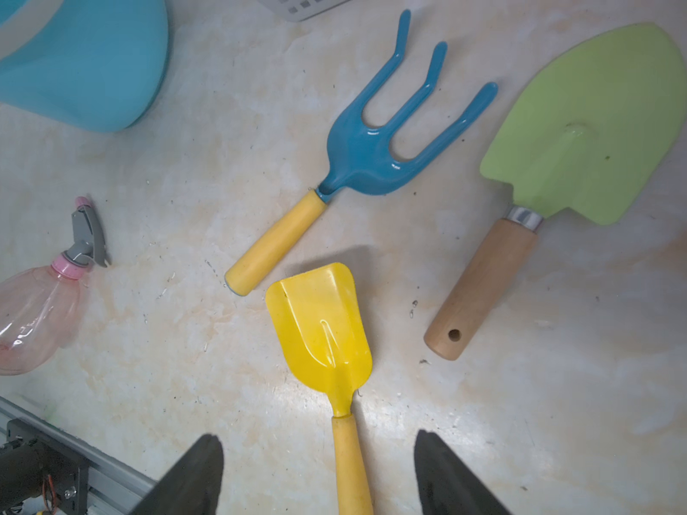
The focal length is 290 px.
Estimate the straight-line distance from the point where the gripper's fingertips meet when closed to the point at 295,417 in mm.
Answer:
153

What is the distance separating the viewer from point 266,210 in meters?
0.243

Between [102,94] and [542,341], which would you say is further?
[102,94]

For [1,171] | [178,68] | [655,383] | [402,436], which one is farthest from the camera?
[1,171]

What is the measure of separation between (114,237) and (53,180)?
166mm

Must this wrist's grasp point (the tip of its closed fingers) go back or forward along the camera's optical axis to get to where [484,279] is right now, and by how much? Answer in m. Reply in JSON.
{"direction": "forward", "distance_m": 0.072}

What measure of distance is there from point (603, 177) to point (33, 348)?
1.708 ft

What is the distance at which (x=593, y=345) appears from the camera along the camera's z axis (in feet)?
0.539

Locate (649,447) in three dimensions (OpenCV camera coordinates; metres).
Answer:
(0.153, 0.089, 0.155)

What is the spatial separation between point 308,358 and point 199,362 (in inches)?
4.99

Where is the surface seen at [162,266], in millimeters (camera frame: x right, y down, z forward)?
(-190, 9, 286)

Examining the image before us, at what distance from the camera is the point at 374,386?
0.205 m

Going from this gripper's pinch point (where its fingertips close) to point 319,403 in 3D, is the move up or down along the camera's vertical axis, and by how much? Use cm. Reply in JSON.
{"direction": "down", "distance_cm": 5.1}

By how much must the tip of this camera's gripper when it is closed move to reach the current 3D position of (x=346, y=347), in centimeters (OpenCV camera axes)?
(0.9, 0.6, 11.3)

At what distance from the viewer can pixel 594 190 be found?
15.8 cm

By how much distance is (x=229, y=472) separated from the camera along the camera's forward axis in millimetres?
246

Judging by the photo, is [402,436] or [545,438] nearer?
[545,438]

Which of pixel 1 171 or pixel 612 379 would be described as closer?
pixel 612 379

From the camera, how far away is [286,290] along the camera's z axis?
210mm

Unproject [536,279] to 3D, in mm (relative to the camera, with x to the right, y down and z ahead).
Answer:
(109, 12, 175)

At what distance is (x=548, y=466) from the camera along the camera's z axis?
168 mm

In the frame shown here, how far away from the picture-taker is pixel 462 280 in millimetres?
172

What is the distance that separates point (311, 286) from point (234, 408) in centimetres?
13.9

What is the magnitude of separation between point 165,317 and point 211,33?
0.262 metres

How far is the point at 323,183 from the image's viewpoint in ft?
0.699

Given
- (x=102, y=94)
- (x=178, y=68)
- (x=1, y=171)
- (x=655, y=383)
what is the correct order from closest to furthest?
(x=655, y=383)
(x=102, y=94)
(x=178, y=68)
(x=1, y=171)

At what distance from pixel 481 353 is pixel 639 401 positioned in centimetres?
7.2
